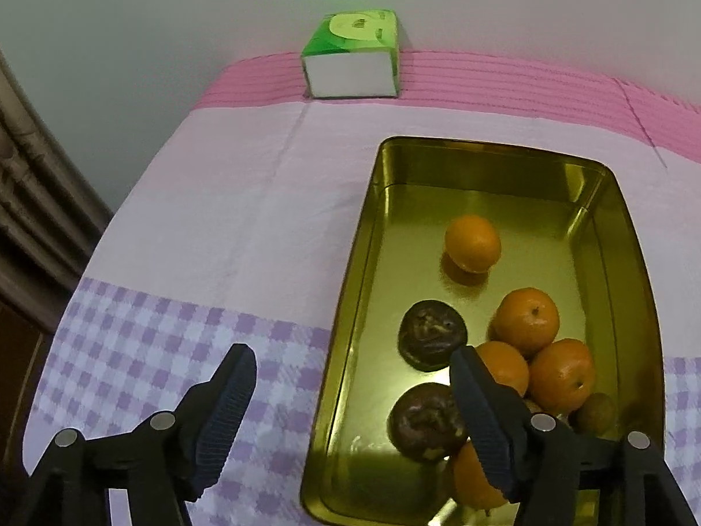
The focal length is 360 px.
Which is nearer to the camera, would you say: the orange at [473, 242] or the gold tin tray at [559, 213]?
the orange
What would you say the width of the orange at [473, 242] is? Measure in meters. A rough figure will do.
0.04 meters
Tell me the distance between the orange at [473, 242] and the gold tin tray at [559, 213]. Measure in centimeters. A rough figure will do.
They're about 10 centimeters apart.
